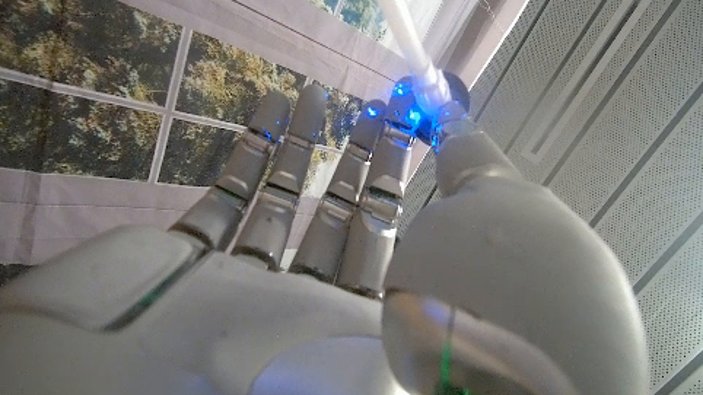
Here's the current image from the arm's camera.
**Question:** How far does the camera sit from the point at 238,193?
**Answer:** 0.112 m

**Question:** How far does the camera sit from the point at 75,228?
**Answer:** 0.504 m

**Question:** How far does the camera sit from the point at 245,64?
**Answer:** 0.497 m

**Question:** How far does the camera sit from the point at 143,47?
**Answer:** 0.421 m

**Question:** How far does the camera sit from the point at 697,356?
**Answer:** 0.906 m

